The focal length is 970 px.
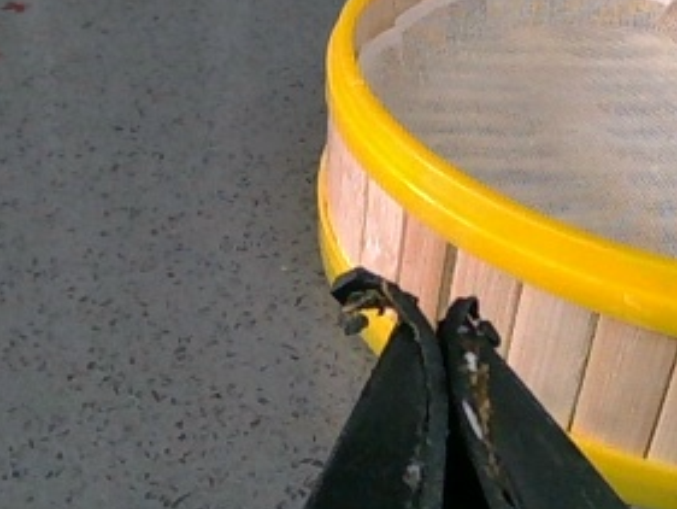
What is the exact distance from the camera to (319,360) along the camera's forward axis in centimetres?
26.7

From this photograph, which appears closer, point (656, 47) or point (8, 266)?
point (8, 266)

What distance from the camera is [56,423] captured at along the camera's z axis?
9.62 inches

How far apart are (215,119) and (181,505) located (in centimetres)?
17.5

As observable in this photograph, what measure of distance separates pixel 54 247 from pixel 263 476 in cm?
10.9

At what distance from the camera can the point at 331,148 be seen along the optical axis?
0.272 metres

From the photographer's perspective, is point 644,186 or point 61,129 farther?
point 61,129

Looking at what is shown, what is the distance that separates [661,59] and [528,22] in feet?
0.170

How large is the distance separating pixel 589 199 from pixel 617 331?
0.278ft

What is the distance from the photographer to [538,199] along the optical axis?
283 millimetres

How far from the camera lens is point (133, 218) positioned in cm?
31.3

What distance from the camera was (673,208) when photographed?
0.284 m

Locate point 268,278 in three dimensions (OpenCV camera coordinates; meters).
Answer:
(-0.021, 0.007, 0.292)

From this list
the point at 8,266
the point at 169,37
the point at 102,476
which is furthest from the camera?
the point at 169,37

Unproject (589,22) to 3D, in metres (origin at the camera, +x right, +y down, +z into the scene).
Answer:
(0.100, -0.092, 0.375)

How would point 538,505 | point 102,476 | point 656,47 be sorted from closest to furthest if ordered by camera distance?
point 538,505
point 102,476
point 656,47

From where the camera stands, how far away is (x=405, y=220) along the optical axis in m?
0.235

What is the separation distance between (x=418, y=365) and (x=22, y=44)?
14.22 inches

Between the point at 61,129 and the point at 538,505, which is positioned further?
the point at 61,129

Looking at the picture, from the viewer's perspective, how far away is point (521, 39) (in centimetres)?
36.1

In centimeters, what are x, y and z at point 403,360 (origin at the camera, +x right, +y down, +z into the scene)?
(0.6, 1.0, 9.1)

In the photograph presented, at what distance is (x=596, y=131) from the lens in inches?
12.49

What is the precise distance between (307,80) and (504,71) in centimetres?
8.8
